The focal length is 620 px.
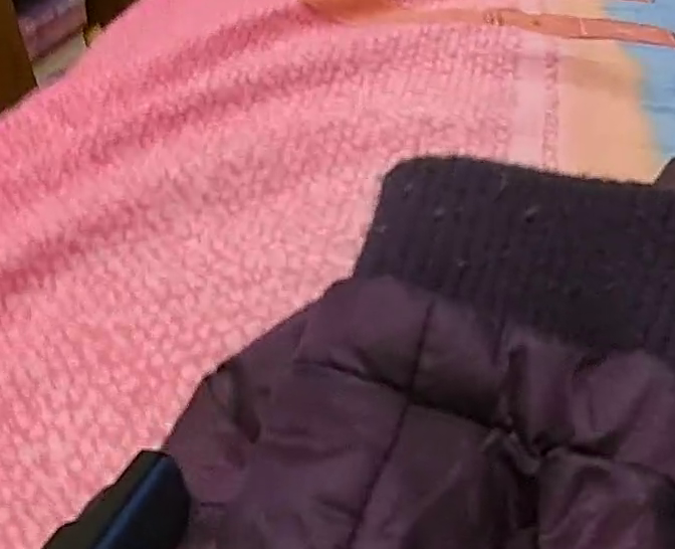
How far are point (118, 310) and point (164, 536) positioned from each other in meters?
0.09

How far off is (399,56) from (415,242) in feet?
0.54

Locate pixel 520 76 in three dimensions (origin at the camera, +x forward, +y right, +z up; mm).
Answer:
(240, 75, 84)

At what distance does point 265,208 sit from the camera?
0.19 metres

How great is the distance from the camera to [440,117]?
0.21 metres

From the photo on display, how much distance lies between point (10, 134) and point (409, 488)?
0.24 meters

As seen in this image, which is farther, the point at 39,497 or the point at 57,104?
the point at 57,104

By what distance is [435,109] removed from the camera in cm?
22.0

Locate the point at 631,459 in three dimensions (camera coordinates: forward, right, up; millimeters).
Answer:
(98, 53, -34)

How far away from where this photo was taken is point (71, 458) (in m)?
0.14

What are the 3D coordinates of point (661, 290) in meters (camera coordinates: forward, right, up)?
(0.111, 0.065, -0.003)

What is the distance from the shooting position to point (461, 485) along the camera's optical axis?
0.10m

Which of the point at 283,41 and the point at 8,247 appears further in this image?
the point at 283,41

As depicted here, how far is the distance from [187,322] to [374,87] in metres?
0.13

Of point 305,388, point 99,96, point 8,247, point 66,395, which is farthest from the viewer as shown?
point 99,96

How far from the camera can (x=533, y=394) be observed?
10.8cm

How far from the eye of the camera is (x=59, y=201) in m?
0.20

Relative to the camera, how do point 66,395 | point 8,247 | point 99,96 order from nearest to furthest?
point 66,395 < point 8,247 < point 99,96

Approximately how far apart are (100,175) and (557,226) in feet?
0.53

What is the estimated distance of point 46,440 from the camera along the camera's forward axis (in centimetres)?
14.5

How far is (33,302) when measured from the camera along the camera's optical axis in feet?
0.58

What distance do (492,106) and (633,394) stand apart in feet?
0.47

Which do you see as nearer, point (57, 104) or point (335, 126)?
point (335, 126)
